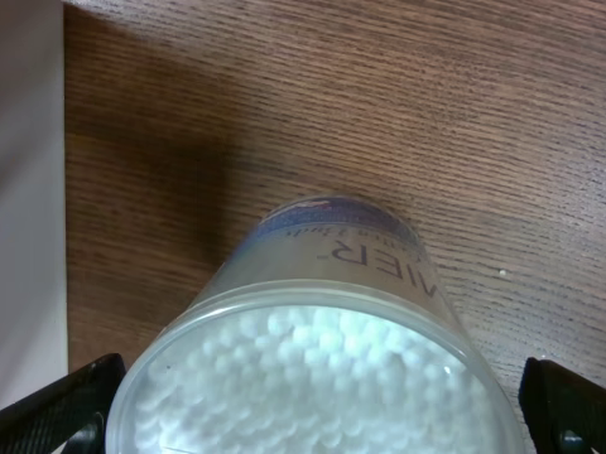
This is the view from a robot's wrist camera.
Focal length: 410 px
Prompt: Estimate depth: the spot at [58, 75]. Report lengths in meters. Digits only.
Response: 0.141

Prompt: I'd like to know the distance between the spot at [577, 22] and the spot at [514, 357]. Report lengths in meters. Digits only.
Response: 0.122

Prompt: How far away from the viewer does the spot at [280, 80] sit in meters? Digits only.
Response: 0.136

